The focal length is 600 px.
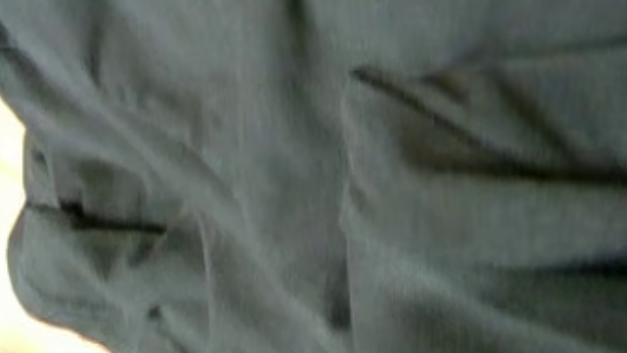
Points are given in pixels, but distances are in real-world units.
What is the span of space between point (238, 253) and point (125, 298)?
57 mm

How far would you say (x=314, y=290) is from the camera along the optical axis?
0.163m

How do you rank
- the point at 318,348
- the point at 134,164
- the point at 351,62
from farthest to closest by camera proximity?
the point at 134,164 > the point at 318,348 > the point at 351,62

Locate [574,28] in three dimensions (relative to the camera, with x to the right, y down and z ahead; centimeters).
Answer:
(5.1, -2.9, 12.7)

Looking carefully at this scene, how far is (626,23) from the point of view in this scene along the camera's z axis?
121mm

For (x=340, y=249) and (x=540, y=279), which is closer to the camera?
(x=540, y=279)

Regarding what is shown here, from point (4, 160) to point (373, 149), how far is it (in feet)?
0.927

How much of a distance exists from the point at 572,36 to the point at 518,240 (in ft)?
0.137

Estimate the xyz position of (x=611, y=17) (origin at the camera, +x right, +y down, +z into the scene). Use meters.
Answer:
(0.056, -0.030, 0.122)

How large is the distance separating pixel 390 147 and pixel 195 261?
0.310ft

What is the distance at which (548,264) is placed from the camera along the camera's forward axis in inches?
4.88

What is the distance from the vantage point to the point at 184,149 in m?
0.193

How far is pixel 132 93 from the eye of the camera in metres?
0.195

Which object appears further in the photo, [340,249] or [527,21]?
[340,249]

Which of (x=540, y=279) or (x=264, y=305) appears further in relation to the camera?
(x=264, y=305)

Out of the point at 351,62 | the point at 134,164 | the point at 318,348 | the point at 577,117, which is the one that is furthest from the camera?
the point at 134,164

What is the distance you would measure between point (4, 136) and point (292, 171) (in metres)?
0.247

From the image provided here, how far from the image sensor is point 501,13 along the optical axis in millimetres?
134

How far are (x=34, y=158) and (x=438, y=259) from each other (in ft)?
0.647

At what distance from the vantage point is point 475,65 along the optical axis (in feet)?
0.441

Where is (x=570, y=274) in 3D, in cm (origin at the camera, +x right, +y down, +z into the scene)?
(5.1, 2.0, 12.4)

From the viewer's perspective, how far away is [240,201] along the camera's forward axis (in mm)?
174

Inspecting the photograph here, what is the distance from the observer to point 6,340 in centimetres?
43.3
